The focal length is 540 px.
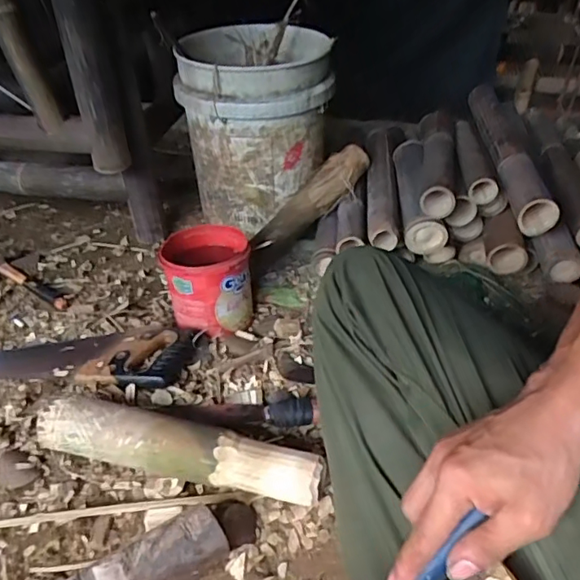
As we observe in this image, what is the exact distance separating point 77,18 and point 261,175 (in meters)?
0.405

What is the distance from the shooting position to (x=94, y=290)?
3.332ft

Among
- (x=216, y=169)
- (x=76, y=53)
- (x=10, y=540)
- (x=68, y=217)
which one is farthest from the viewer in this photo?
(x=68, y=217)

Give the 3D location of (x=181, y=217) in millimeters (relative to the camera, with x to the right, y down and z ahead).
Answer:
(-248, -165, 1233)

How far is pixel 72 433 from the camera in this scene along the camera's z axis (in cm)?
66.6

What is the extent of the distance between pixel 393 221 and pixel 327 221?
0.582ft

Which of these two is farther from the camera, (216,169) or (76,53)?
(216,169)

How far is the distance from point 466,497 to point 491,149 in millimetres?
913

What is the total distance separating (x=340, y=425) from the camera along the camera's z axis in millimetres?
531

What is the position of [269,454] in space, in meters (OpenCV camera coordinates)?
(-0.025, 0.196, 0.641)

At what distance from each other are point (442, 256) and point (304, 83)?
41.8cm

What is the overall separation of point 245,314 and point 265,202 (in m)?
0.270

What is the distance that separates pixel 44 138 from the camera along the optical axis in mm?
943

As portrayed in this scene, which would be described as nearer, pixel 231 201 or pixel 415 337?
pixel 415 337

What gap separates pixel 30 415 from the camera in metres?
0.760

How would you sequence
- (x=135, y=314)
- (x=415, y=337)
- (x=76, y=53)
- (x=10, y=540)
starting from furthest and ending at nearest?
(x=135, y=314) → (x=76, y=53) → (x=10, y=540) → (x=415, y=337)

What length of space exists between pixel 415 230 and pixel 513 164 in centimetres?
22.0

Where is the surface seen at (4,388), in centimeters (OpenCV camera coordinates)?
(-42.9, 14.9, 81.2)

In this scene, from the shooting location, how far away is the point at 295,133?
1003mm

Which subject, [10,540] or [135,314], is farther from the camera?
[135,314]

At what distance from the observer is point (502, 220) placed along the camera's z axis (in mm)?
1016

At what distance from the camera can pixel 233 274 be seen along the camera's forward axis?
32.88 inches

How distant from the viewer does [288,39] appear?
3.569 feet
